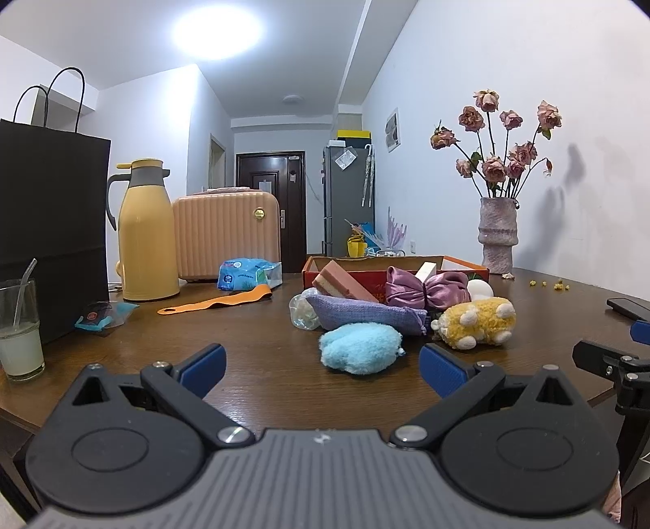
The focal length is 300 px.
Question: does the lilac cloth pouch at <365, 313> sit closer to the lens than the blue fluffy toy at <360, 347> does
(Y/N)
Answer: N

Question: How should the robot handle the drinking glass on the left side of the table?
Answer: Grip it gently and keep it upright, because it has liquid and a stirrer in it.

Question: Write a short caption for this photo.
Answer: Robot gripper facing a cluttered household table

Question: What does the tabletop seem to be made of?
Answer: Dark brown wood

